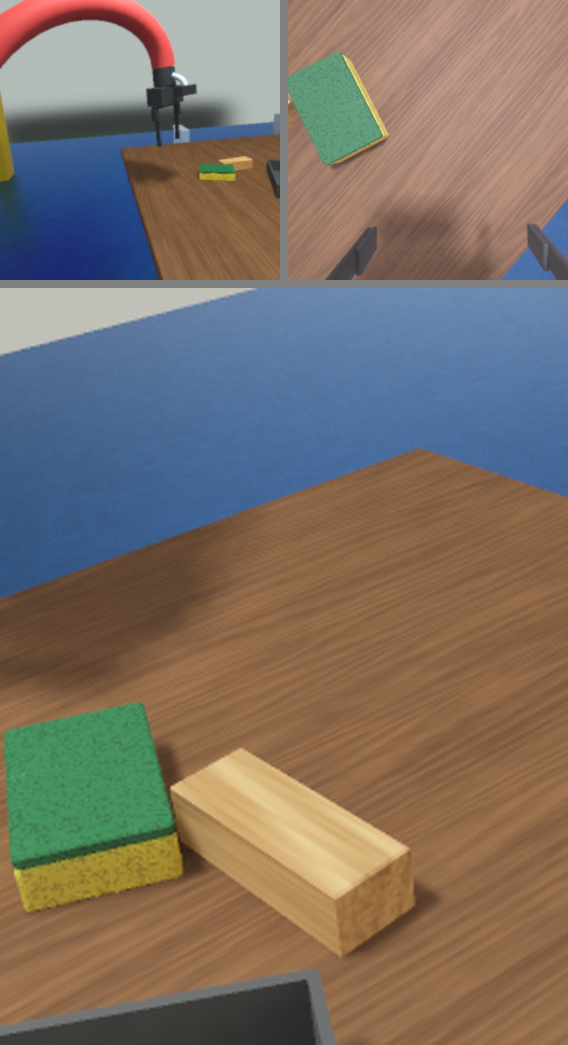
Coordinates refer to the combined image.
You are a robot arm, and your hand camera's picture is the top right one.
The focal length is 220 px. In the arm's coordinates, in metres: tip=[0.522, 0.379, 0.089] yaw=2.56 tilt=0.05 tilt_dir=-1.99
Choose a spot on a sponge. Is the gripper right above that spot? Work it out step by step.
Sponge: pixel (335, 108)
Going straight down, the gripper lands at: (452, 186)
Offset right in the image ≈ -0.112 m
Offset up in the image ≈ 0.082 m
Image right, in the arm's axes = (cos(yaw), sin(yaw)) = (cos(2.56), sin(2.56)) = (-0.836, 0.549)
Image up, in the arm's axes = (-sin(yaw), cos(yaw)) = (-0.549, -0.836)
Move = offset right × image right + offset up × image up = -0.112 × (-0.836, 0.549) + 0.082 × (-0.549, -0.836) = (0.049, -0.130) m
Goal = tip + move = (0.522, 0.379) + (0.049, -0.130) = (0.571, 0.249) m
Length of the move = √(0.049² + (-0.130)²) = 0.139 m
Lined up (within 0.02 m)? 0.139 ≥ 0.02, so no
